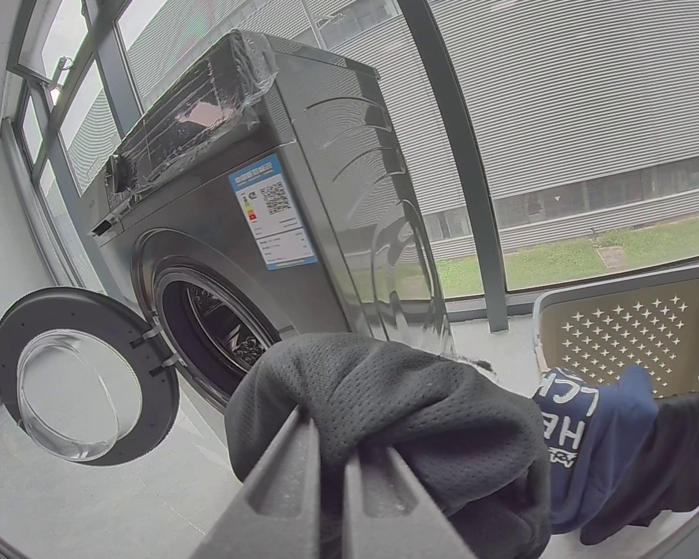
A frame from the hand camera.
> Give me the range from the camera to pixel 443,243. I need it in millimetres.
Looks like 1027 millimetres.
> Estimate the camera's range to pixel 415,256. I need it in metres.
Depth: 0.527 metres.
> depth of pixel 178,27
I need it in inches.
Roughly 37.2 inches.
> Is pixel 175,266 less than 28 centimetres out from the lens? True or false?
False
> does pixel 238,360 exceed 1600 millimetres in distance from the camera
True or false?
False
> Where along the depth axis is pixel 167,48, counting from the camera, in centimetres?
It's roughly 102.0 centimetres from the lens.
